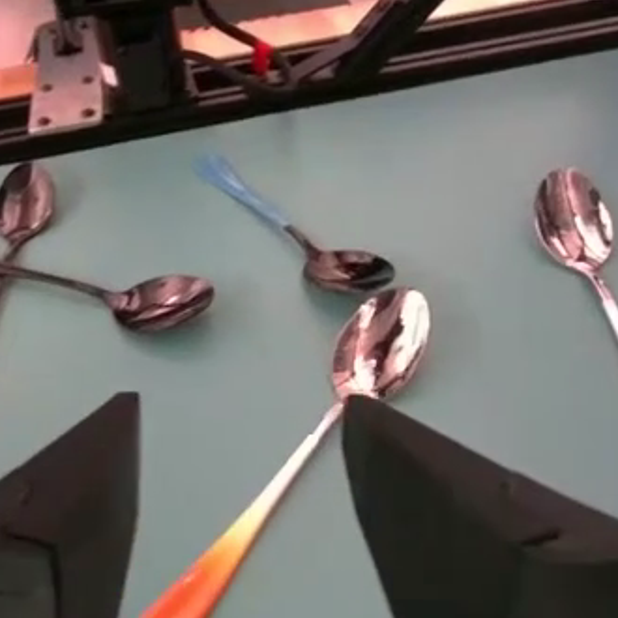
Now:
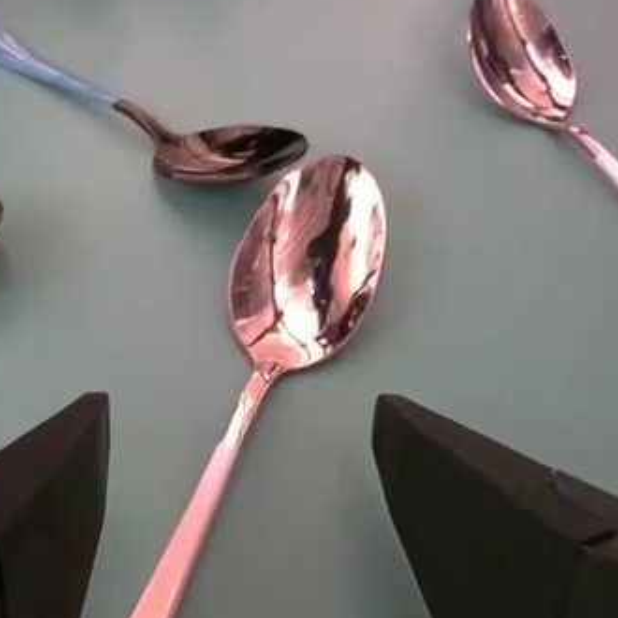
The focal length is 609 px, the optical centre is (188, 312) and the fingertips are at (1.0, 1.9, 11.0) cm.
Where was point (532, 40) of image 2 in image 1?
[581, 212]
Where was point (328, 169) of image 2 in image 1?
[398, 297]
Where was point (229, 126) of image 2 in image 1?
[352, 250]
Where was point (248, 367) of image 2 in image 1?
[334, 399]
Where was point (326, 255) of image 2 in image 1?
[383, 350]
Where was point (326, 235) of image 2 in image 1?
[385, 340]
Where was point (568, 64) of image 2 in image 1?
[604, 233]
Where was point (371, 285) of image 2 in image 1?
[410, 370]
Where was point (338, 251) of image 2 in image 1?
[394, 345]
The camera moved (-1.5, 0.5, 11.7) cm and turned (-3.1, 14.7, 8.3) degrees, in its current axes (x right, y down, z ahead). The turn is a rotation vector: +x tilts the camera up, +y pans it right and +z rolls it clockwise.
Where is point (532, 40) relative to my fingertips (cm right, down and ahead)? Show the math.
In image 1: (581, 212)
Lens distortion: small
Without the rotation = (581, 212) rotated by (3.1, -14.7, -8.3) degrees = (373, 152)
Shift in x = 373 - 532 = -159 px
Pixels from centre = 373 - 188 = 185 px
Depth = (focal length * move right - pixels from centre * move ahead) / shift = (609 * (-1.5) - 185 * 11.7) / (-159) = (-913.5 - 2164.5) / (-159) = -3078 / (-159) = 19.4 cm
Right of the camera ~ 11.2 cm
Down from the camera ~ -8.8 cm
From the fingertips = (right, down, depth) - fingertips = (11.2, -8.8, 19.4) - (1.0, 1.9, 11.0) = (10.2, -10.7, 8.4) cm
Would the fingertips close on that exact spot? no
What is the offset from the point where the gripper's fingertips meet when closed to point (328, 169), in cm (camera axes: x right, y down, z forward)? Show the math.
In image 1: (398, 297)
Lens distortion: small
Without the rotation = (398, 297) rotated by (3.1, -14.7, -8.3) degrees = (229, 248)
Shift in x = 229 - 328 = -99 px
Pixels from centre = 229 - 188 = 41 px
Depth = (focal length * move right - pixels from centre * move ahead) / shift = (609 * (-1.5) - 41 * 11.7) / (-99) = (-913.5 - 479.7) / (-99) = -1393.2 / (-99) = 14.1 cm
Right of the camera = (x - centre x) * depth / focal length = (328 - 188) * 14.1 / 609 = 3.2 cm
Down from the camera = (y - centre y) * depth / focal length = (169 - 312) * 14.1 / 609 = -3.3 cm
From the fingertips = (right, down, depth) - fingertips = (3.2, -3.3, 14.1) - (1.0, 1.9, 11.0) = (2.2, -5.2, 3.1) cm
Would the fingertips close on that exact spot? no
